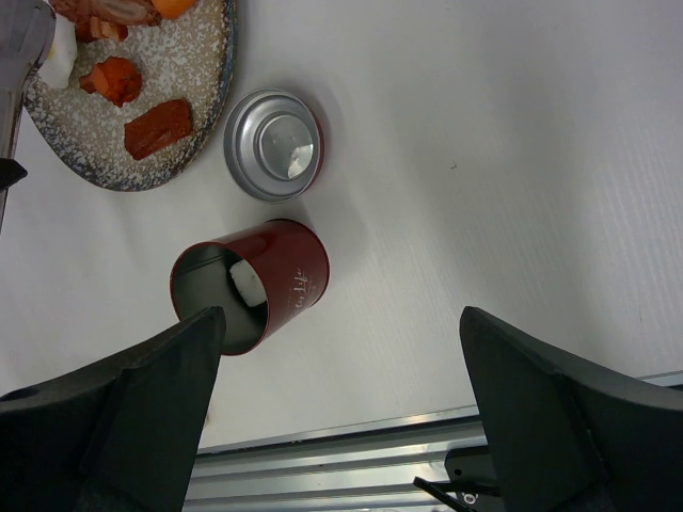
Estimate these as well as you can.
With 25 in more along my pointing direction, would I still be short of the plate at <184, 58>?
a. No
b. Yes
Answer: a. No
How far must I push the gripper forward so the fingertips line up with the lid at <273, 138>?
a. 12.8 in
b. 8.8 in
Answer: b. 8.8 in
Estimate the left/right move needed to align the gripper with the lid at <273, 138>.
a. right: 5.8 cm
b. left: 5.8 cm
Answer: b. left: 5.8 cm
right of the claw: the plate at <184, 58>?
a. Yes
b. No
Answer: b. No
